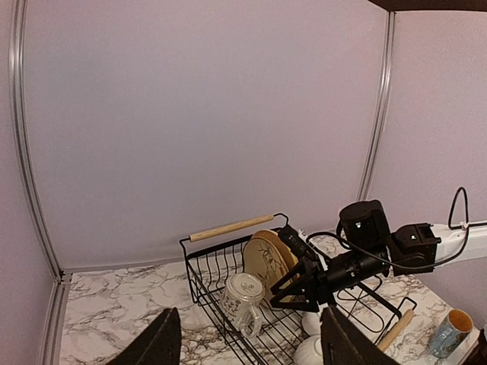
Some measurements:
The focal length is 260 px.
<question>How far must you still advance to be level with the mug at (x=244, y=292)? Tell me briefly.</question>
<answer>31.2 cm in the pointing direction.</answer>
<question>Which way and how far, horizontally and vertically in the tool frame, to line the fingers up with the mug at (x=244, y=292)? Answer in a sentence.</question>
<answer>Go 1.0 cm left and 31.9 cm down.</answer>
